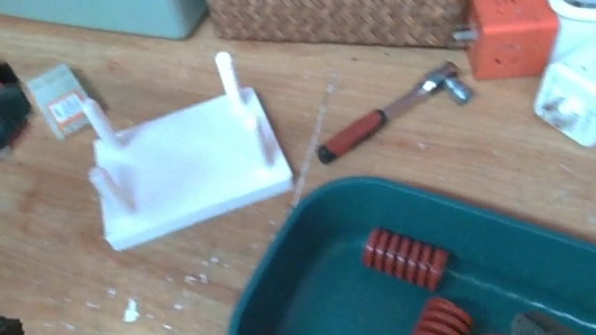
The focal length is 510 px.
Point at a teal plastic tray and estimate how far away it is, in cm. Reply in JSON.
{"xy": [322, 323], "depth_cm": 34.4}
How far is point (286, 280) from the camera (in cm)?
33.9
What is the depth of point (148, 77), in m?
0.552
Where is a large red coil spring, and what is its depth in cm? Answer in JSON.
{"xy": [400, 257], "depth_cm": 33.8}
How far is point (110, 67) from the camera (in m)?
0.576
